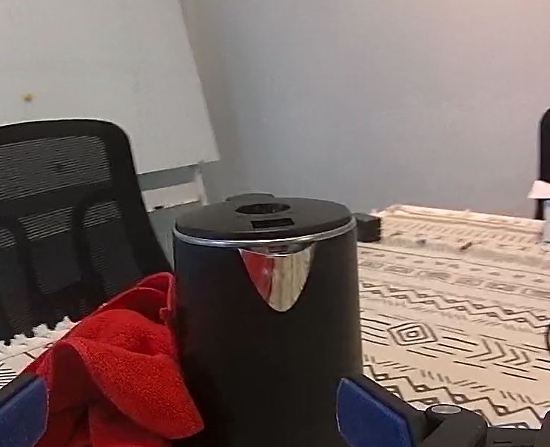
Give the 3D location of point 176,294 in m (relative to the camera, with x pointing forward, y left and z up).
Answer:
(0.309, 0.056, -0.041)

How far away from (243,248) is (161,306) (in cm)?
10.8

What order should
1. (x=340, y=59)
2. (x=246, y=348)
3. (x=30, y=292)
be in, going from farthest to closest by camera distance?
(x=340, y=59), (x=30, y=292), (x=246, y=348)

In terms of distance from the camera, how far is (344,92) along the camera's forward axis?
211.8 centimetres

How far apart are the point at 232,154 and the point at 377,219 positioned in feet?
5.46

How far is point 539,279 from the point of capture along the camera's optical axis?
679 mm

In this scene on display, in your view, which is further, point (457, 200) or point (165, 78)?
point (165, 78)

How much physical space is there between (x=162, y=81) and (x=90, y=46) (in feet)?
1.13

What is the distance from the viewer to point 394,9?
191.7cm

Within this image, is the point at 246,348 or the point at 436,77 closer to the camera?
the point at 246,348

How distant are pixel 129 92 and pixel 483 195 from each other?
1368mm

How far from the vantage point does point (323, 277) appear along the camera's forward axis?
28.2 centimetres

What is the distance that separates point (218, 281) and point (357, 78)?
1.93 metres

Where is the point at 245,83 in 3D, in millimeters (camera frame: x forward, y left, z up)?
(2387, 121, 623)

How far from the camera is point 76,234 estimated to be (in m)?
1.05

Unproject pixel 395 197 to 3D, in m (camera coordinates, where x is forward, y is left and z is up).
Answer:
(2.078, -0.464, 0.100)

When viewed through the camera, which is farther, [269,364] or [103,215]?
[103,215]

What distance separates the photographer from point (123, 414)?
10.78 inches

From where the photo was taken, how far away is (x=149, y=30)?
6.999 feet

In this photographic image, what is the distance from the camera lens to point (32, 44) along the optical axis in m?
1.74

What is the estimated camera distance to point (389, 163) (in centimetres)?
206.2

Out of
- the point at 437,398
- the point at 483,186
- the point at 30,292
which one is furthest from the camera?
the point at 483,186

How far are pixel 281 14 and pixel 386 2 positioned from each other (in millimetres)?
486
